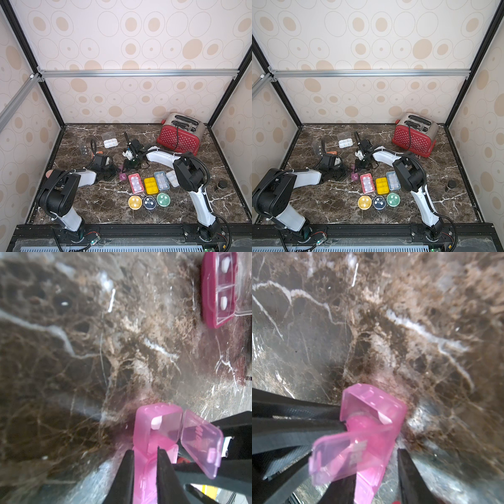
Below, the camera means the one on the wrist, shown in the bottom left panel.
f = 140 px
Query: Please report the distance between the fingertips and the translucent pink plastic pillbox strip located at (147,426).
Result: 2.1 centimetres
